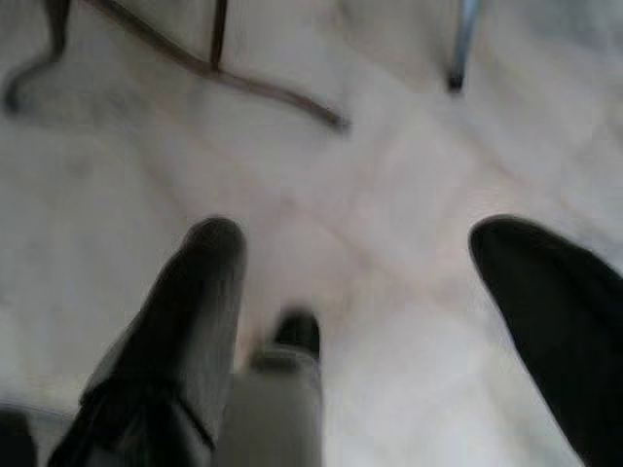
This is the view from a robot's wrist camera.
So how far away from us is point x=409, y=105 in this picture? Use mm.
644 millimeters
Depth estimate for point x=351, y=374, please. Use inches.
23.2 inches
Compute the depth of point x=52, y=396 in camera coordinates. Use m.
0.631 meters
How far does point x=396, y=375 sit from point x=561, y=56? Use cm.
62.7 centimeters
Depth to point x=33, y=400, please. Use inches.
25.0 inches
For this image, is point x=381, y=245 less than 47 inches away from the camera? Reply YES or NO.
YES
